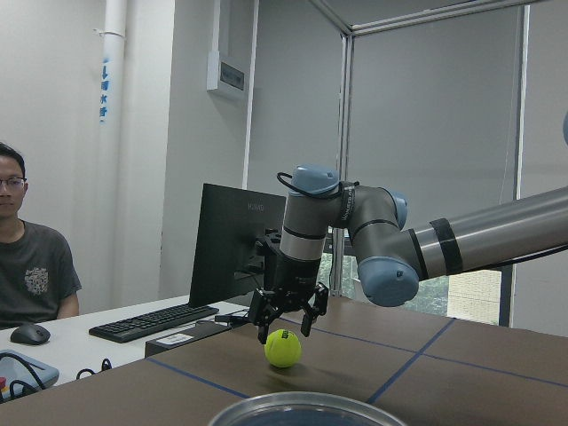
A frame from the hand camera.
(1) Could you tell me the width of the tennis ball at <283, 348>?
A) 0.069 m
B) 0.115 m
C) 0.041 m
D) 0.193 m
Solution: A)
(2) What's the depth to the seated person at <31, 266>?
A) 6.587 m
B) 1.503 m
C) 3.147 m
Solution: B)
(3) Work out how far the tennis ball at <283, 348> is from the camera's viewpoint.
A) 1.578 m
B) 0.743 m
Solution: B)
